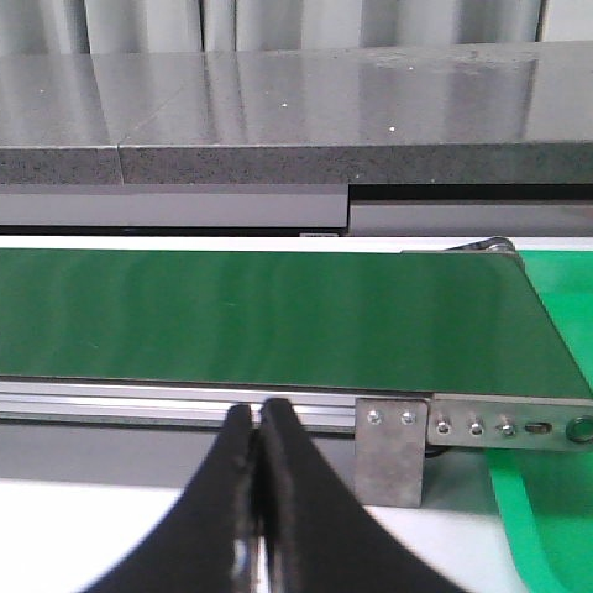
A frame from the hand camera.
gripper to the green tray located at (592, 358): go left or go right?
right
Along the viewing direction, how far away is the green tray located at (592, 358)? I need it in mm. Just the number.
420
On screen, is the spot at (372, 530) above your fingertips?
no
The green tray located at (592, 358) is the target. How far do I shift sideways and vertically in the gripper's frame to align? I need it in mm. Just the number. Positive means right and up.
226, -125
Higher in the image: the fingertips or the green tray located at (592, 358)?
the green tray located at (592, 358)
